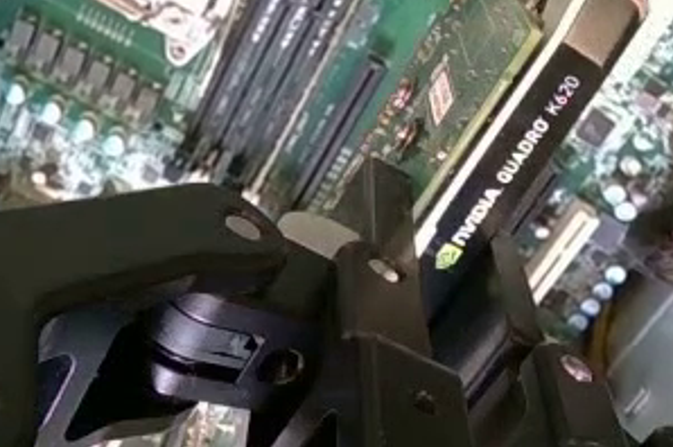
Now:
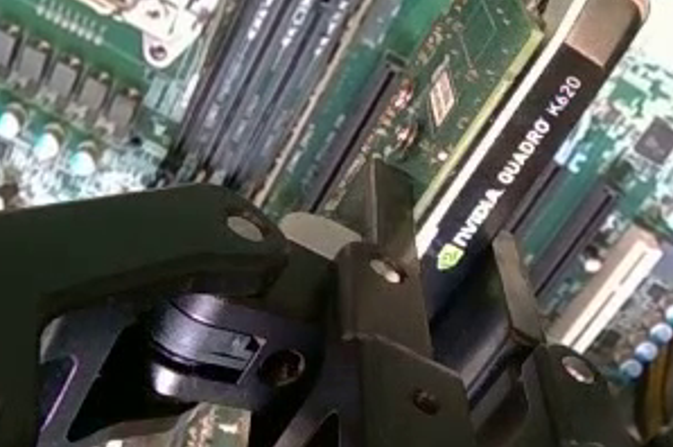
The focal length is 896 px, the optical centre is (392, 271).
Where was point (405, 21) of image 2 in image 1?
[383, 26]
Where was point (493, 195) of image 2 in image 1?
moved
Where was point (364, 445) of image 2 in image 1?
on the gripper
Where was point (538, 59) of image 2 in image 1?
moved
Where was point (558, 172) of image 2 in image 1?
hidden
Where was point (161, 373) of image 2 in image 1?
on the gripper
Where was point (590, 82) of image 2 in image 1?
on the gripper
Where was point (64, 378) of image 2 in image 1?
on the gripper
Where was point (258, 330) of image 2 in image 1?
on the gripper
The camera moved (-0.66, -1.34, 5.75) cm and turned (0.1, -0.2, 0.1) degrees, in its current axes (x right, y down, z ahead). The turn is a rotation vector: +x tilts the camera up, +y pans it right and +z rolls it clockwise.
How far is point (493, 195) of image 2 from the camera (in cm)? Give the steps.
Same point in image 1: it moved, so can't triangulate
Depth by eye ≈ 13.5 cm
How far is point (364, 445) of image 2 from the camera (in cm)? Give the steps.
Same point in image 1: it moves with the camera, so can't triangulate
Depth by eye ≈ 8.2 cm
